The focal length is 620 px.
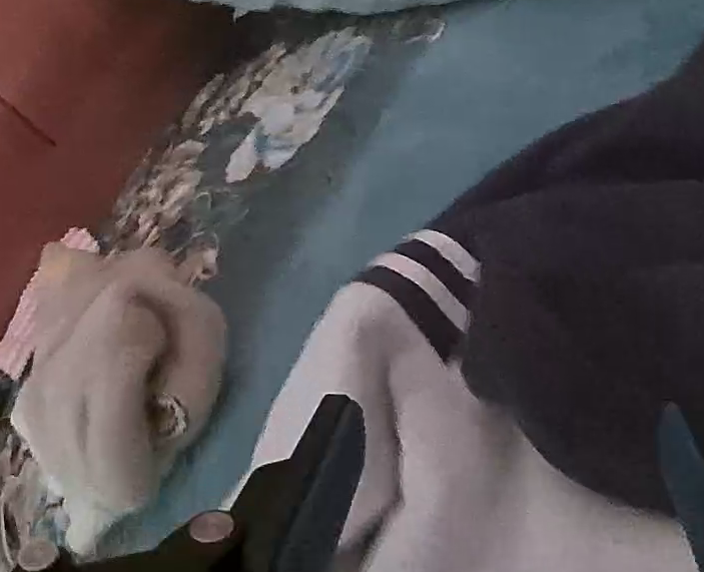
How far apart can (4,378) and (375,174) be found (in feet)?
2.053

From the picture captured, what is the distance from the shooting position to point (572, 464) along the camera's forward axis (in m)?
0.183

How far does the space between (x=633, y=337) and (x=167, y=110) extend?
2.665ft

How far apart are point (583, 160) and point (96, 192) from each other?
29.32 inches

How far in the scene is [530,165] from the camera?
10.68 inches

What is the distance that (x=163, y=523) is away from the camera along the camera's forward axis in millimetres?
385

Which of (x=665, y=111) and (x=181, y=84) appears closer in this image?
(x=665, y=111)

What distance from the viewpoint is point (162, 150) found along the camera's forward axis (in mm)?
802

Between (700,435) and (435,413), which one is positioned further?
(435,413)

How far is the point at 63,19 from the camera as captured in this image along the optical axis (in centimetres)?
73.9

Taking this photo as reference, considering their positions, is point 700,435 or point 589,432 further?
point 589,432

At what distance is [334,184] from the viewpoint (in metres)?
0.454

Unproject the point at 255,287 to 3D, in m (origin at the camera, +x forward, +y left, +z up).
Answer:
(0.454, 0.072, -0.001)

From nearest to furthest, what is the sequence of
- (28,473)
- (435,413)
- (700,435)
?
(700,435) → (435,413) → (28,473)

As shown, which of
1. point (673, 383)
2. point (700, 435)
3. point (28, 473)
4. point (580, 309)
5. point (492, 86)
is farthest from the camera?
point (28, 473)

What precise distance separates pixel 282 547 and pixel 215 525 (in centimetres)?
1.1

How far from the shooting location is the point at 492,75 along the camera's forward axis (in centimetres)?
39.0

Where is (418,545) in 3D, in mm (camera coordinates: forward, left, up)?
(216, -21, -97)

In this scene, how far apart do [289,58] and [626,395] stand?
0.594m

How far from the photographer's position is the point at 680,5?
0.985ft

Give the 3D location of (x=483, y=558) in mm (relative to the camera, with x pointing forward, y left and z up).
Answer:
(211, -44, -102)

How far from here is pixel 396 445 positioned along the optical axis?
23.5cm

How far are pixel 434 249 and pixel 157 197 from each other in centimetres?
54.3
